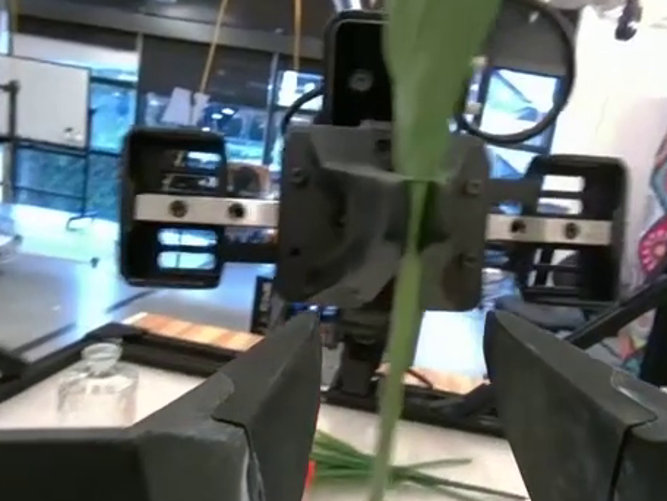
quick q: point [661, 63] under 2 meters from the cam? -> no
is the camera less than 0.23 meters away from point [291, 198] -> yes
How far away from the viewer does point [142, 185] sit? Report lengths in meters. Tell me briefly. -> Its depth is about 0.173 meters.
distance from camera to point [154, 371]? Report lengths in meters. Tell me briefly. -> Somewhere near 0.633 meters.
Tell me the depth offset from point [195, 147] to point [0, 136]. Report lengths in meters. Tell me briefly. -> It's 3.535 meters deeper.
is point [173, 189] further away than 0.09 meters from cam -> yes
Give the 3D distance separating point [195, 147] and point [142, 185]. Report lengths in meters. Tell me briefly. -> Just about 0.023 meters.
